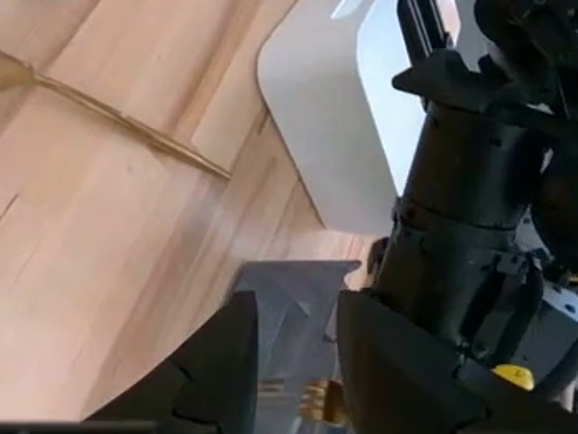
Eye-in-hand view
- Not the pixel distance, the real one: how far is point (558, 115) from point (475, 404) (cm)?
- Close to 19.7 cm.
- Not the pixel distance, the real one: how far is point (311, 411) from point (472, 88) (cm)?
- Close to 18.1 cm.
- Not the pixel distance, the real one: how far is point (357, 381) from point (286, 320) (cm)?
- Close to 23.5 cm.
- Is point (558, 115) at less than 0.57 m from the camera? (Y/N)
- Y
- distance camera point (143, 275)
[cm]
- Close to 29.7 cm.
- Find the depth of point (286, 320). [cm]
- Somewhere near 32.6 cm.
